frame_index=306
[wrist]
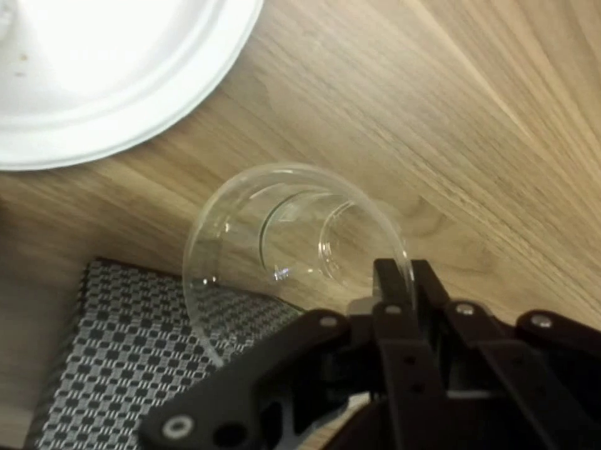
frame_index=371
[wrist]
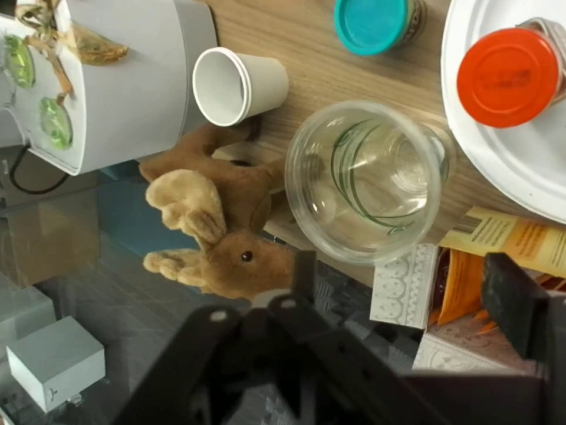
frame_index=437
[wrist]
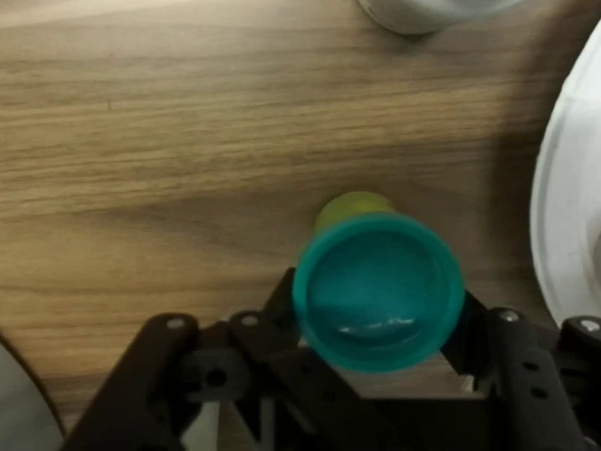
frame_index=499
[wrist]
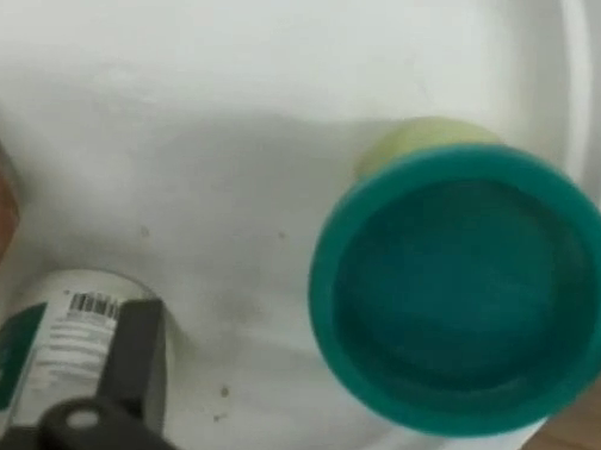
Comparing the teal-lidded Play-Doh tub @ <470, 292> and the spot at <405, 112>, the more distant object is the spot at <405, 112>.
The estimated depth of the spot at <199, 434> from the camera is 8 in.
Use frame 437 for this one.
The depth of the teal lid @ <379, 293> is 6 in.
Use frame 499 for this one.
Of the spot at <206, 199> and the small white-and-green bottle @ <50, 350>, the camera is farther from the spot at <206, 199>.
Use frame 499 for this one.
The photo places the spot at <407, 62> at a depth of 7 in.
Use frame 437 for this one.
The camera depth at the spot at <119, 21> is 7 in.
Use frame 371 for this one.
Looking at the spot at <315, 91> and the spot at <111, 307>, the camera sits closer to the spot at <315, 91>.
